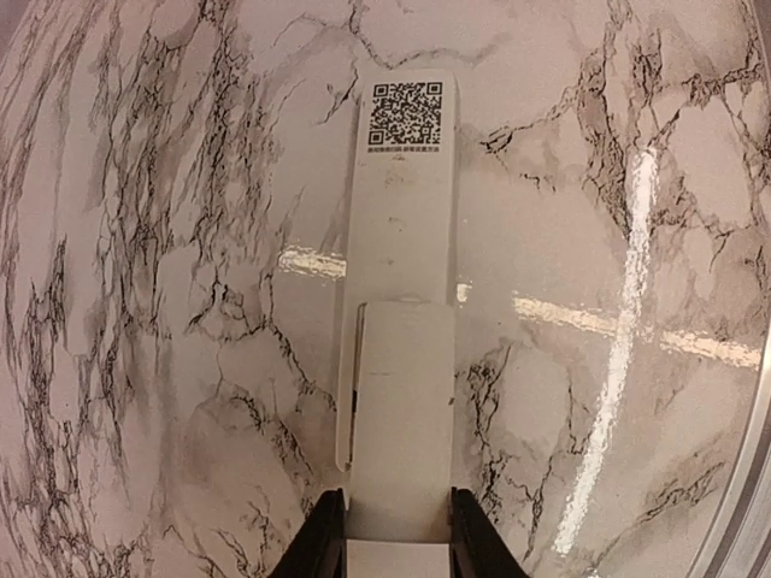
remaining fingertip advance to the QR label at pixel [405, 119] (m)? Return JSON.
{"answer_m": 0.08}
